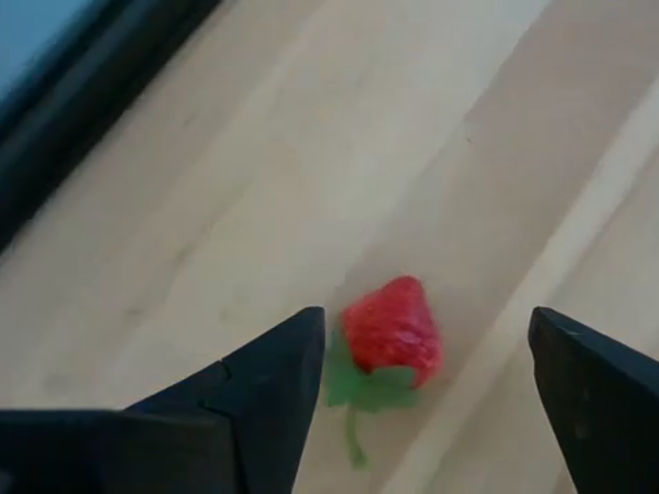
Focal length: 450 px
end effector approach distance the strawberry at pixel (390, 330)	1.2cm
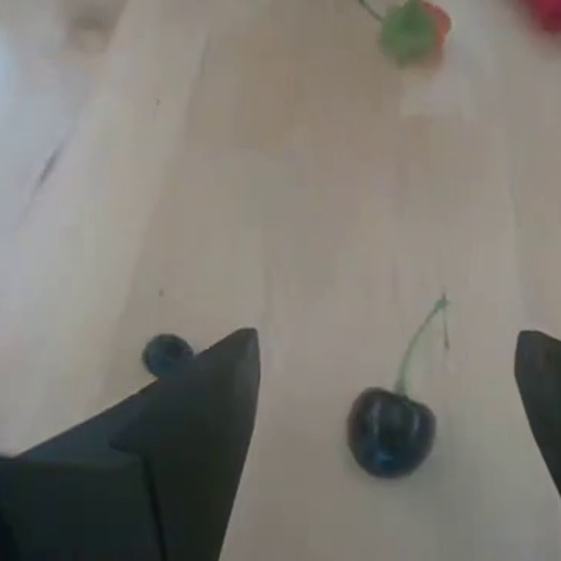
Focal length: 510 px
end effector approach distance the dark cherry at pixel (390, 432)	2.8cm
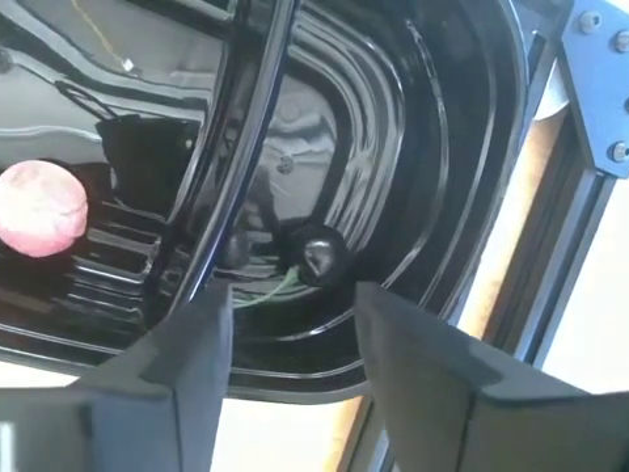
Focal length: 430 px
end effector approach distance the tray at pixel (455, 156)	6.2cm
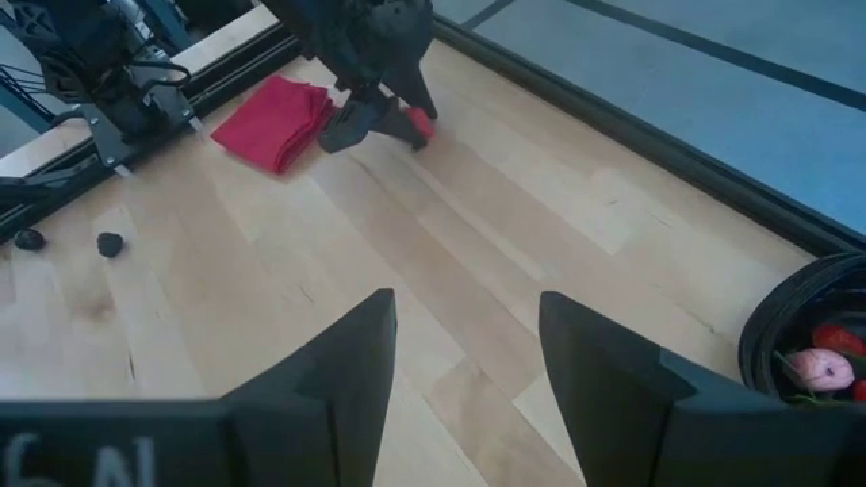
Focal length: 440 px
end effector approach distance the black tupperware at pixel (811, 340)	14.4cm
